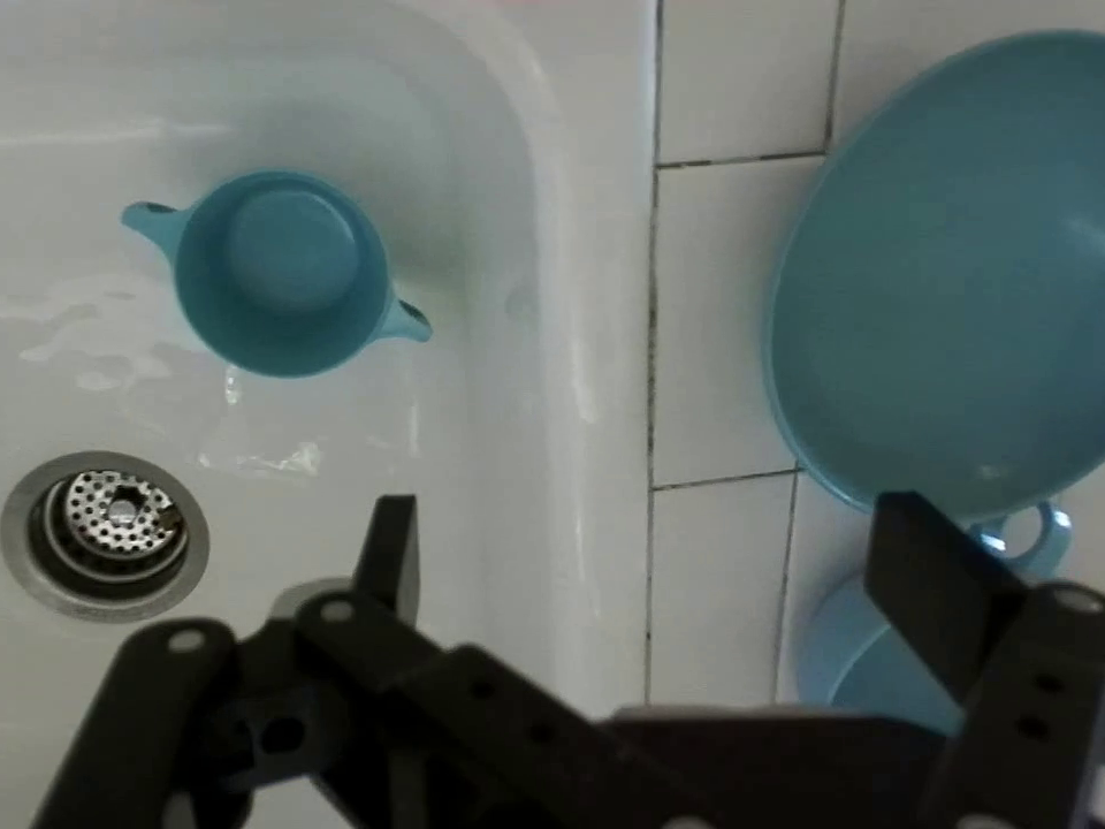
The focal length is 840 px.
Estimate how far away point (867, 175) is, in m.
0.25
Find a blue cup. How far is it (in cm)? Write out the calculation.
Position in the image: (273, 245)
Edge pixels: (247, 175), (307, 375)
Span in pixels = sqrt((307 - 247)^2 + (375 - 175)^2) = 209 px
Real span ≈ 10.2 cm
Distance = focal length * real span / span in pixels = 840 * 10.2 / 209 = 41.0 cm
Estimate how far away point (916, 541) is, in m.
0.14
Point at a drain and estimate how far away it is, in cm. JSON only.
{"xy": [104, 537], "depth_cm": 49.3}
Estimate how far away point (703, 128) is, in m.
0.26
